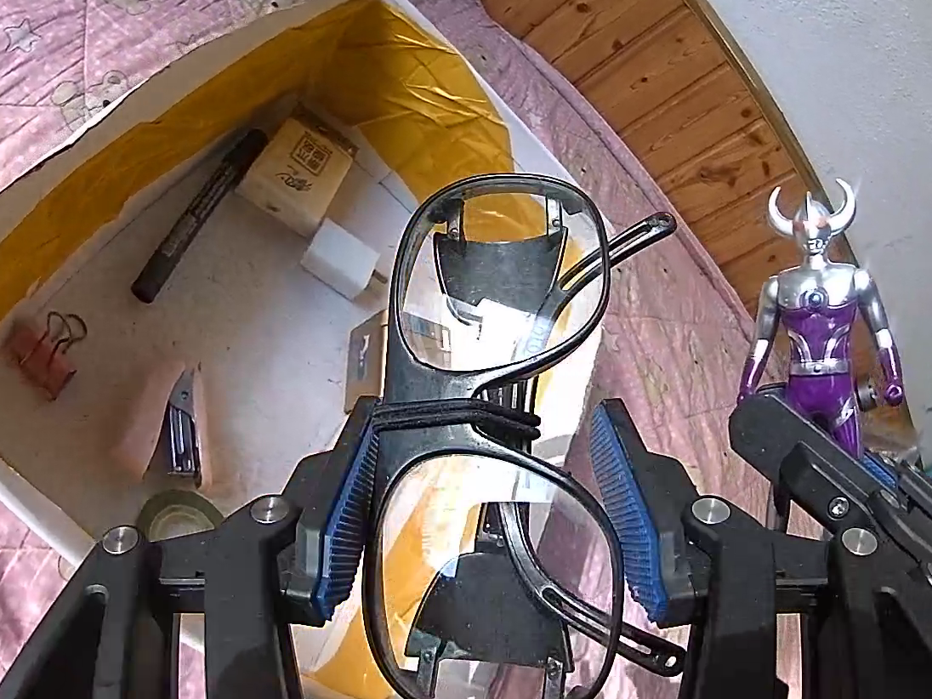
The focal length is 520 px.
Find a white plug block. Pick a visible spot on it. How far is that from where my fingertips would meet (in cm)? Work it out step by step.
Where the fingertips would meet: pixel (488, 410), depth: about 13.1 cm
White plug block: pixel (342, 264), depth: about 30.0 cm
Ahead = object depth - fingertip depth = 30.0 - 13.1 = 16.9 cm
Right of the fingertips: about -8.6 cm
Down from the fingertips: about -4.1 cm
Total distance = sqrt(ahead^2 + right^2 + down^2) = sqrt(16.9^2 + (-8.6)^2 + (-4.1)^2) = 19.4 cm
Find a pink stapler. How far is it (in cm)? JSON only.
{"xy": [163, 425], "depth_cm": 19.6}
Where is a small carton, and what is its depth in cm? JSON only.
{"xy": [304, 166], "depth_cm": 29.9}
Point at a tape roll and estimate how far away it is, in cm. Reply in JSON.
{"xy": [176, 519], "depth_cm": 19.2}
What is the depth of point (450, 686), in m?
0.08
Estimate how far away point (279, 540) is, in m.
0.07
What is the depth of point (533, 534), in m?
0.09
